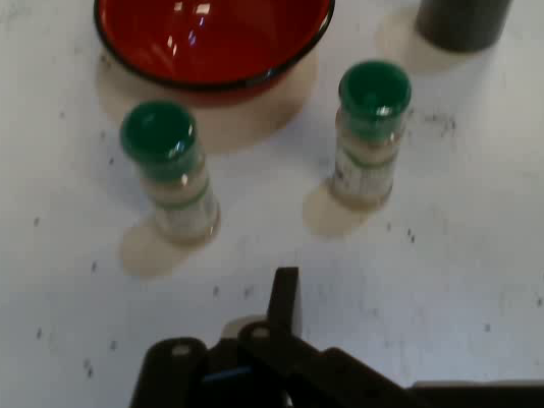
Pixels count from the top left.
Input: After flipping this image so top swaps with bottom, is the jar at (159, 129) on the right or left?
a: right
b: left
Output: b
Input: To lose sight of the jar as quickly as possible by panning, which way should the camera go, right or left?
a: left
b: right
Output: b
